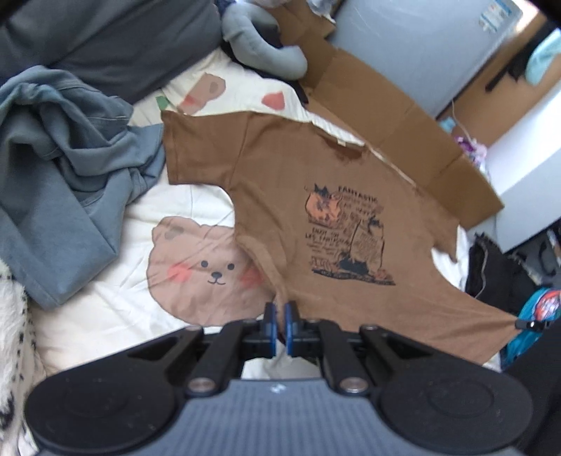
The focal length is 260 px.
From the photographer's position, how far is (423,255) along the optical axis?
0.578m

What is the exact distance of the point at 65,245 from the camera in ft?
0.837

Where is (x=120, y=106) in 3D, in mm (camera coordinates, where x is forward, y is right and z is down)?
(322, -256, -232)

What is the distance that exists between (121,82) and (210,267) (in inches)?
16.06

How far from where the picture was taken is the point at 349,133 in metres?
0.682

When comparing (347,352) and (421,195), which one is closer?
(347,352)

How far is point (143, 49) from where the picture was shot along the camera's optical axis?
1.149ft

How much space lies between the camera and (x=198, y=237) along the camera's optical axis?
38.9 cm

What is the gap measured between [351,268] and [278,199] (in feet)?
0.610

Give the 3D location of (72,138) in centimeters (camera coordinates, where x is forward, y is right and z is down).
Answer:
(24.4, -27.3, -14.7)

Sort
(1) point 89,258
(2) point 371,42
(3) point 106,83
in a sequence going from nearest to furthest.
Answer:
(1) point 89,258
(3) point 106,83
(2) point 371,42

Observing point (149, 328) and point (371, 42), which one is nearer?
point (149, 328)

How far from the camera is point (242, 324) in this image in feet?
0.333

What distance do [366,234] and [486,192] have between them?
1.551 feet

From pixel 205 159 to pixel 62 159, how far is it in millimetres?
253

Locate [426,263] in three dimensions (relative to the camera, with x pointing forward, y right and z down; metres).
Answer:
(0.572, 0.371, 0.036)

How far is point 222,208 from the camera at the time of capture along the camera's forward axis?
42.5 centimetres

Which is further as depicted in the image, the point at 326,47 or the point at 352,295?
the point at 326,47

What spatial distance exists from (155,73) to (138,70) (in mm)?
47

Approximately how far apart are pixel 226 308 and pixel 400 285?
36.5cm

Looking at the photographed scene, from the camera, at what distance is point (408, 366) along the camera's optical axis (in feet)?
0.205

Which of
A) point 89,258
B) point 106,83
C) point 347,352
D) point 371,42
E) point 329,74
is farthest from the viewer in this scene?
point 329,74

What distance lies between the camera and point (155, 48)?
0.368m
